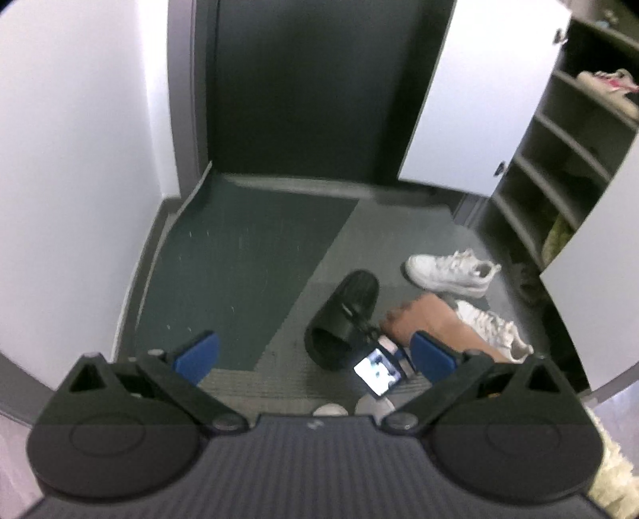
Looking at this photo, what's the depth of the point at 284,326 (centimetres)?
67.1 centimetres
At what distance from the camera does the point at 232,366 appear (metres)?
0.586 metres
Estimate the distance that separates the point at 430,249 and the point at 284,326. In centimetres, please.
53.9 centimetres
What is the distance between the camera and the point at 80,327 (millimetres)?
377 millimetres
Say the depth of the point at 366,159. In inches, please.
39.4 inches
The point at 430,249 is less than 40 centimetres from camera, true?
no
